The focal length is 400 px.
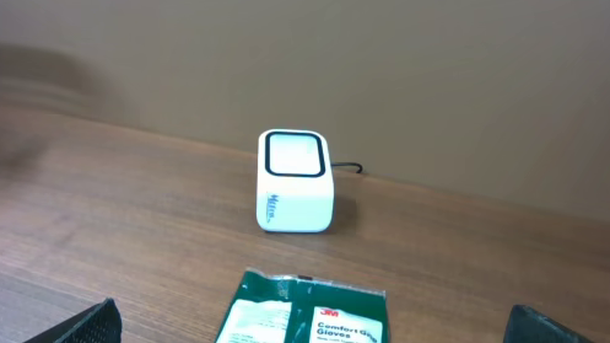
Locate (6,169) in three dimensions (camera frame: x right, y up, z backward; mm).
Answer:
(-416, 3, -560)

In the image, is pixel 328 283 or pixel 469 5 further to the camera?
pixel 469 5

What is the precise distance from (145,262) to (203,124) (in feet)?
1.14

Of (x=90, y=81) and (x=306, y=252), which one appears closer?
(x=306, y=252)

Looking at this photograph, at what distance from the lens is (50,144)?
2.140 ft

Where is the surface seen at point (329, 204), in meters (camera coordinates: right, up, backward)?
(0.029, -0.039, -0.462)

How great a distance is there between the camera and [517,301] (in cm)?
38.5

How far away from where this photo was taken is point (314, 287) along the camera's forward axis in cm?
37.6

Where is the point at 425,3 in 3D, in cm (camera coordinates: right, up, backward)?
(16.0, 22.2, -52.3)

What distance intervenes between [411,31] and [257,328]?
430 mm

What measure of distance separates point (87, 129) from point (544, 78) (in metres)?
0.74

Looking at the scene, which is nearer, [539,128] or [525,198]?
[539,128]

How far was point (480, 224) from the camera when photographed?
0.52m

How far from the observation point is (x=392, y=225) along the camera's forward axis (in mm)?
502

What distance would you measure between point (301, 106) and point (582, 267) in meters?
0.43

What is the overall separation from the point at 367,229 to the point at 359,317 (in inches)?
6.34

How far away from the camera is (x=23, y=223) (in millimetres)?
446

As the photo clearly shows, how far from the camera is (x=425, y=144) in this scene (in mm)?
597

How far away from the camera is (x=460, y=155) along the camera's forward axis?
0.59 m

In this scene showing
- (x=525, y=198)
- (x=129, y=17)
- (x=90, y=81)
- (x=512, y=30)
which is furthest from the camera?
(x=90, y=81)

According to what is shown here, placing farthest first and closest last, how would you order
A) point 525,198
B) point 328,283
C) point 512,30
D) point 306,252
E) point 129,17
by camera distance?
point 129,17 > point 525,198 > point 512,30 > point 306,252 > point 328,283

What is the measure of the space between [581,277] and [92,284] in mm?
507

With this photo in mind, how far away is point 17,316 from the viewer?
0.33 meters
